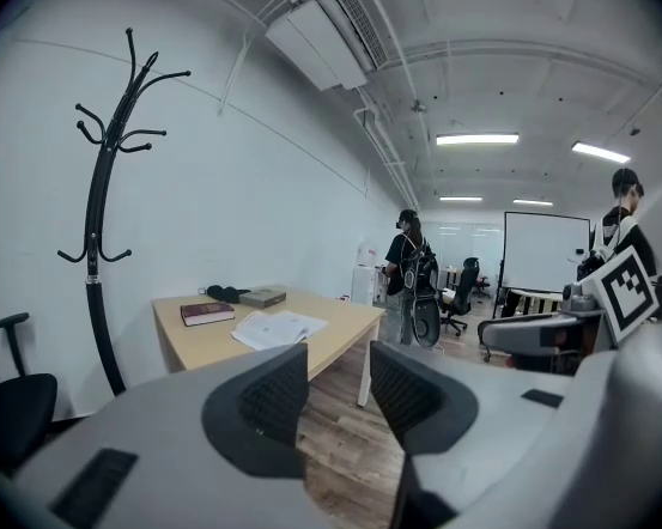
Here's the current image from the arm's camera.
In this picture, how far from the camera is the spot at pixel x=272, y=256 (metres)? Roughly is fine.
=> I'd say 1.57 metres.
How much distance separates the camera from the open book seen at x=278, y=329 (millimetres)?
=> The camera is 637 millimetres from the open book seen at x=278, y=329.
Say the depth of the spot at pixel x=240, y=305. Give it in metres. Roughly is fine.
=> It's roughly 0.95 metres from the lens.
